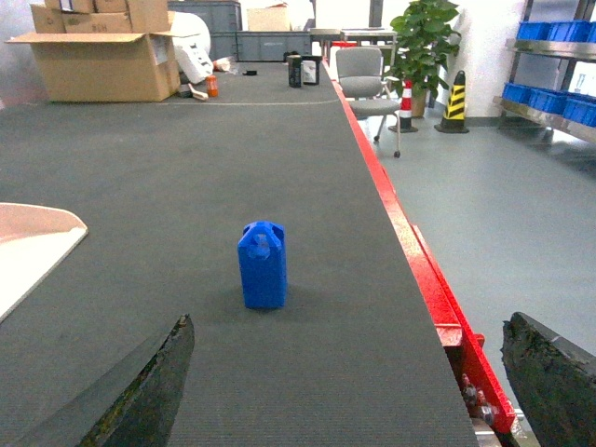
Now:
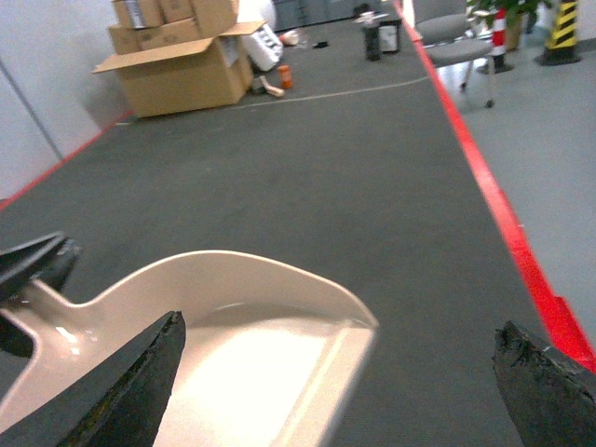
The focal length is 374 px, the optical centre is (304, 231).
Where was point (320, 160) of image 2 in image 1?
[233, 141]
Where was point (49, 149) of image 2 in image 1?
out of view
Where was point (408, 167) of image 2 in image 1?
[310, 150]
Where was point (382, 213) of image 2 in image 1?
[282, 176]
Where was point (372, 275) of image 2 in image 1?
[265, 211]
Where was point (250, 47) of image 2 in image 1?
[180, 60]
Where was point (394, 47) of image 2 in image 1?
[314, 80]
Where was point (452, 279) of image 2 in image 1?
[333, 215]
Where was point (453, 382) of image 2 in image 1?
[321, 271]
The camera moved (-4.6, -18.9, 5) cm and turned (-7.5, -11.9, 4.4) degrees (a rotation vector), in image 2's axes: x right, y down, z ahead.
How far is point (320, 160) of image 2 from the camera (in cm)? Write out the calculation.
Same point in image 1: (233, 141)
Lens distortion: small
Without the rotation = (233, 141) rotated by (7.5, 11.9, -4.4) degrees = (302, 92)
Disparity in y = 92 − 160 = -68 px
Pixels from centre = 92 − 231 = -139 px
Depth = (focal length × move down − pixels from centre × move ahead) ÷ disparity = (374 × (-18.9) − (-139) × 5) ÷ (-68) = (-7068.6 − (-695)) ÷ (-68) = -6373.6 ÷ (-68) = 93.7 cm
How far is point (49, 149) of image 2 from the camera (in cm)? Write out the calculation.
Same point in image 1: out of view, so can't triangulate
Estimated depth ≈ 129.6 cm
